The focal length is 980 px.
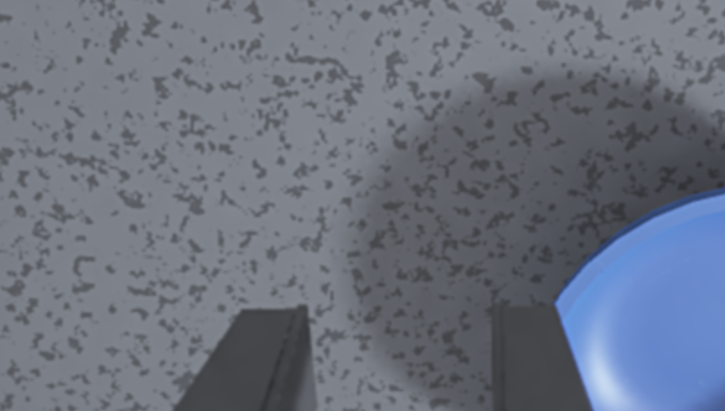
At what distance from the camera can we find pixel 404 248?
19.7 centimetres

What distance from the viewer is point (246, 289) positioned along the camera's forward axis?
0.668 ft

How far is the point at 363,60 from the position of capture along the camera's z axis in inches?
7.02

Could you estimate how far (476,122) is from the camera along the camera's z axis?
0.599 feet

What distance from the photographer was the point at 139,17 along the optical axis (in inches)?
7.00

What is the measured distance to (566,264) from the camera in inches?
7.72

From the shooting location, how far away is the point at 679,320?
0.20 m

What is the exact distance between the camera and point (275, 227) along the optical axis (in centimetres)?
19.6

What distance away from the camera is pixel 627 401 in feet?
0.67
